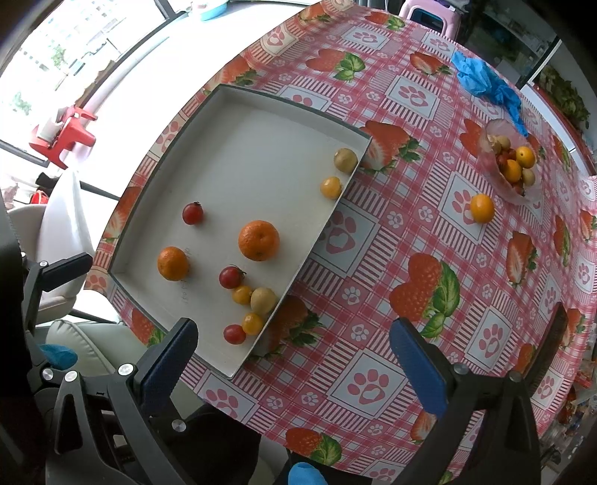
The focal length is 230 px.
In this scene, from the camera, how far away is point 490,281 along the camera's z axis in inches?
8.57

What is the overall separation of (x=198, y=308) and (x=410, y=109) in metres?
0.39

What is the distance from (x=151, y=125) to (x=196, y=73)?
1.435 ft

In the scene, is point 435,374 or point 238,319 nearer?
point 435,374

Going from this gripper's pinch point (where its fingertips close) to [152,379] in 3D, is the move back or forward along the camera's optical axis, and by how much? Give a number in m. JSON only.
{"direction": "back", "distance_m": 0.063}

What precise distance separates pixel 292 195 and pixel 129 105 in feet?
5.72

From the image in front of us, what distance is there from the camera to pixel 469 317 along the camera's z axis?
21.8 cm

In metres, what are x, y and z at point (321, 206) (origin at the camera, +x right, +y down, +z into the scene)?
(0.031, -0.052, 0.249)

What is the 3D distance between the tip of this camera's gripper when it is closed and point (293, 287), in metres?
0.12

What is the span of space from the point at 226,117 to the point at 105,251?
10.32 inches

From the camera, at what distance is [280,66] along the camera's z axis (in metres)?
0.28

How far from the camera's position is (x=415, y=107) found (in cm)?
24.9

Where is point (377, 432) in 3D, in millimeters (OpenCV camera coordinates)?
(108, 230, 215)

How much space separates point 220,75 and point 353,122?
8.18 inches

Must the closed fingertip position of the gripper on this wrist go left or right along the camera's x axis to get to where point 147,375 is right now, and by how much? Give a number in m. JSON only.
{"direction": "left", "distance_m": 0.057}

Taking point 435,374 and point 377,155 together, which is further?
point 377,155

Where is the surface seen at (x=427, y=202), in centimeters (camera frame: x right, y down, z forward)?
(16.1, -6.2, 23.8)

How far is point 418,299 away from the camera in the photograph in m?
0.23

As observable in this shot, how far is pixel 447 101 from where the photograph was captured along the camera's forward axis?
0.24 metres

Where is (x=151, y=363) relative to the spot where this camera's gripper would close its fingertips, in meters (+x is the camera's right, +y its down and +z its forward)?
(-0.058, 0.007, -0.057)

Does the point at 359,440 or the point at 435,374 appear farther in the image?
the point at 359,440

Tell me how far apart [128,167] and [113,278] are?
1167mm

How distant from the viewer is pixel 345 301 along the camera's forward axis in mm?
238

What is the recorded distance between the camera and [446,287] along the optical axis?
0.23 metres

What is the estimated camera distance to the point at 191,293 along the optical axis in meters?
0.25
